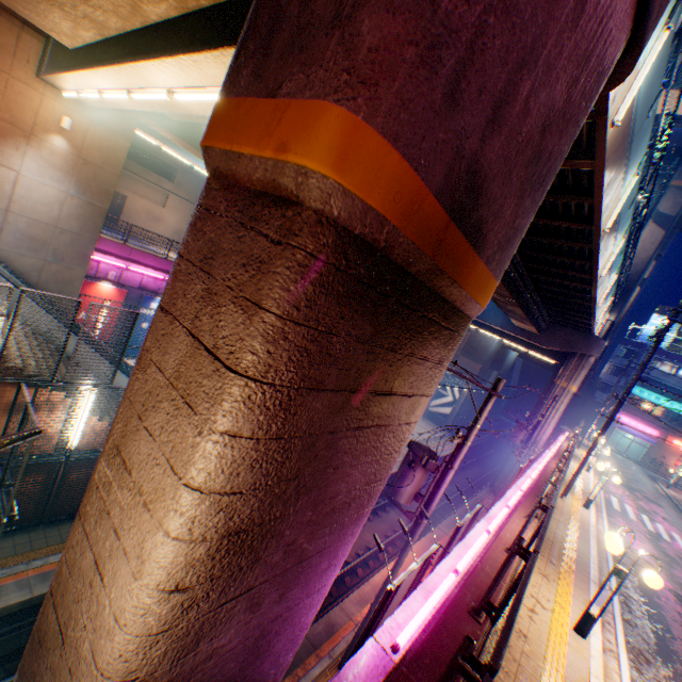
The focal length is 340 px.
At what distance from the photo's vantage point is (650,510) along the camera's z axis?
2231 cm

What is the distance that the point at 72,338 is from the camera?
1253 centimetres

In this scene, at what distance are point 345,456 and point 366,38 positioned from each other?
295cm

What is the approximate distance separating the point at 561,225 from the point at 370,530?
690 inches

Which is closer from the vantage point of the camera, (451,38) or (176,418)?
(451,38)

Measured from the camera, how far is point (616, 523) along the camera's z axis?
1622 cm

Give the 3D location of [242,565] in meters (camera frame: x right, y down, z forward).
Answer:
(-0.78, 1.77, 2.69)

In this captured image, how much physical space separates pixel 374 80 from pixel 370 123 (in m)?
0.18

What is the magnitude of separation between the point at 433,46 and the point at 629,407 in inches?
2526

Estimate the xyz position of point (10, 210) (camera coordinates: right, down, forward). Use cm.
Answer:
(-1272, -502, 1311)

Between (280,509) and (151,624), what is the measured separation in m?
1.07

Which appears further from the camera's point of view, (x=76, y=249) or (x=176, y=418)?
(x=76, y=249)

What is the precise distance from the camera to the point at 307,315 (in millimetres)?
2039

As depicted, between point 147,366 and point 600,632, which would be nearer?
point 147,366

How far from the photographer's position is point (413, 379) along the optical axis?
3521mm

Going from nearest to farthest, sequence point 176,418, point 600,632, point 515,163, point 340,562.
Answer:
point 176,418 < point 515,163 < point 340,562 < point 600,632

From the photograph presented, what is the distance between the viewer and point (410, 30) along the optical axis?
1677mm

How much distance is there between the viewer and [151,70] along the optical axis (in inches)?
246

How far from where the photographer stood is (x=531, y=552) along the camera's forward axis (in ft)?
14.6

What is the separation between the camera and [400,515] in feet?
72.5

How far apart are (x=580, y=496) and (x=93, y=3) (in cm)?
2424

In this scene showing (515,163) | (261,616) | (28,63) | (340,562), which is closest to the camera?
(515,163)

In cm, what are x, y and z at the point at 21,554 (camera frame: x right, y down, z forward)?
(-881, 590, 941)
